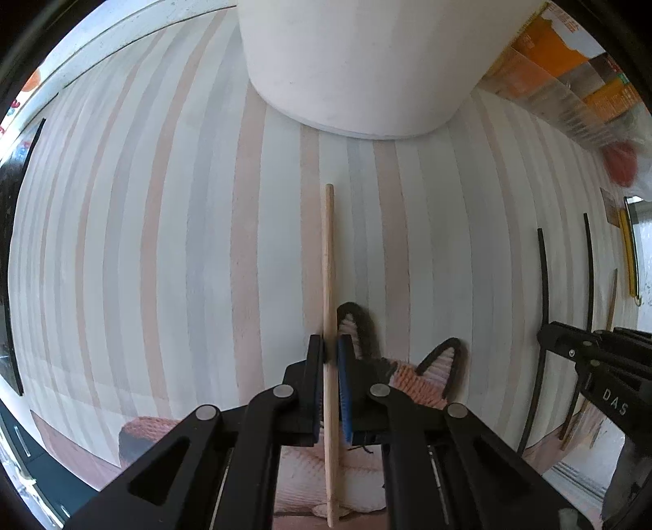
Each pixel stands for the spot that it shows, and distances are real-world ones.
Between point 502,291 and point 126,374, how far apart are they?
0.24m

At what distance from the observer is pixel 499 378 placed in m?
0.12

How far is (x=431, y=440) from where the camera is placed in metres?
0.06

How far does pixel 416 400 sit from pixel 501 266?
0.10m

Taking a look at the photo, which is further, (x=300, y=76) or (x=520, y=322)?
(x=520, y=322)

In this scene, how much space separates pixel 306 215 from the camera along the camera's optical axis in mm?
122

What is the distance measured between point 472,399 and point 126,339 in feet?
0.71

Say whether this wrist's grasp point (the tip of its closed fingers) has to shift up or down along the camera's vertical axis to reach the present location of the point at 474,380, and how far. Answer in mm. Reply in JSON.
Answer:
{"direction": "down", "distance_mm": 28}

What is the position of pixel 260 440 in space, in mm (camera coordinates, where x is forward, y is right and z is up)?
(53, -18, -43)

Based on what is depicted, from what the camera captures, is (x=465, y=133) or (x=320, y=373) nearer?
(x=320, y=373)

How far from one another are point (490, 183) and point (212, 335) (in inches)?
7.47

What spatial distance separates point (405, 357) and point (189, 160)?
16.6 centimetres

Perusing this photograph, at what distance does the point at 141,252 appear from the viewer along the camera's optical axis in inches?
4.56

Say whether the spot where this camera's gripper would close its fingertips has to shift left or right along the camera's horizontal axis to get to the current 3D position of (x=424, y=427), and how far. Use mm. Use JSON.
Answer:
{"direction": "right", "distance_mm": 29}

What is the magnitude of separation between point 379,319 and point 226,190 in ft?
0.34

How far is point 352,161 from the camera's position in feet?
0.41

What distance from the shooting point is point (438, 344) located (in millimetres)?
123

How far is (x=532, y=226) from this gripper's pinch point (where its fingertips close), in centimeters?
16.2

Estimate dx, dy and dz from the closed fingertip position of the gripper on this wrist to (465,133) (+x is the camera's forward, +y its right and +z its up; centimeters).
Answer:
(0.1, 9.4, 13.2)

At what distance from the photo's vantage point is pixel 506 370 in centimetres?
12.5

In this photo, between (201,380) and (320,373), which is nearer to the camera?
(320,373)

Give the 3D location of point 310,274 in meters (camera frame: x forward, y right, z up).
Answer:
(0.121, -0.009, 0.001)

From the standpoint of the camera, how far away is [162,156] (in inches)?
4.69

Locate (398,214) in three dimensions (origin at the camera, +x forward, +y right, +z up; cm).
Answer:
(12.5, 3.7, 3.3)

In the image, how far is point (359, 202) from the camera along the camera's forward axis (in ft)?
0.41
